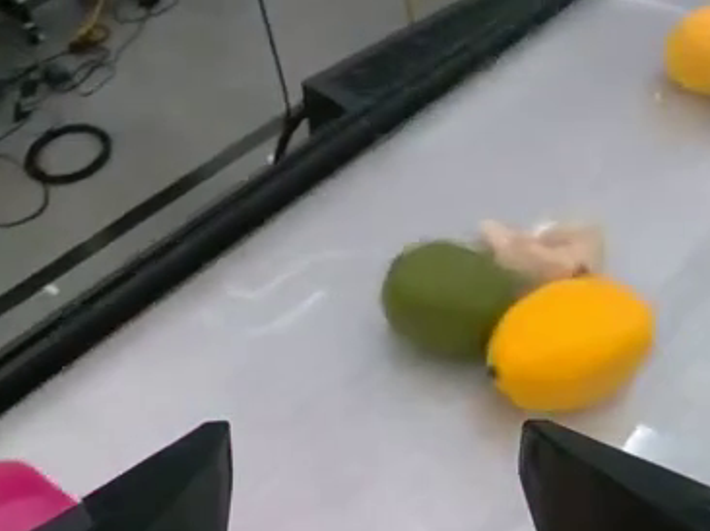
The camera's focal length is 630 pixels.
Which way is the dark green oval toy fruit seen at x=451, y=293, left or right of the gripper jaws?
right

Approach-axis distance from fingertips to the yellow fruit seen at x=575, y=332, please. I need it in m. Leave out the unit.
0.133

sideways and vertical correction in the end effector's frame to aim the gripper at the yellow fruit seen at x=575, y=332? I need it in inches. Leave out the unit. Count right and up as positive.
(+3.5, -0.8)

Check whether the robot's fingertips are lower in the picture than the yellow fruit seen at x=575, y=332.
yes

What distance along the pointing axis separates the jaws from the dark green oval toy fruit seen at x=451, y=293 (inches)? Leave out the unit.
6.4

